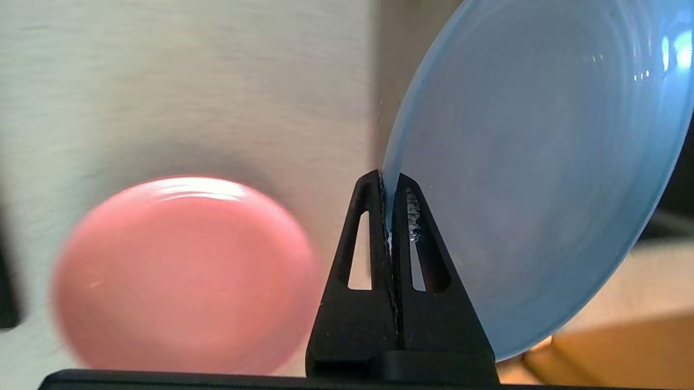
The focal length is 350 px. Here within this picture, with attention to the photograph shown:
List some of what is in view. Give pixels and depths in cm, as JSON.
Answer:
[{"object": "pink plate", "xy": [184, 275], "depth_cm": 30.7}]

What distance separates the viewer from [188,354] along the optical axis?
1.009ft

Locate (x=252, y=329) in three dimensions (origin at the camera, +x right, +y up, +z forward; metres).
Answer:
(-0.089, -0.120, 0.325)

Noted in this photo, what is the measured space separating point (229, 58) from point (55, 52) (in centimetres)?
11.8

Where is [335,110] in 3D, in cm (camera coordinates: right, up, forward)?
(-1.1, 7.9, 31.5)

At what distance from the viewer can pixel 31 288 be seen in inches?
11.02

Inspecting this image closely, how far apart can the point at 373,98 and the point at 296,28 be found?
0.289 feet

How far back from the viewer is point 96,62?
25.5cm

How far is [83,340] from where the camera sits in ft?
0.892

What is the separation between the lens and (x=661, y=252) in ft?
1.564

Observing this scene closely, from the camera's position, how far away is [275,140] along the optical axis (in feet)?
1.003

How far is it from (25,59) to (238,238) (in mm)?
198

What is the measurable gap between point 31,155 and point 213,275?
0.163m

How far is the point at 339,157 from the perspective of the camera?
0.326 metres

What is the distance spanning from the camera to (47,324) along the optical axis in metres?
0.293
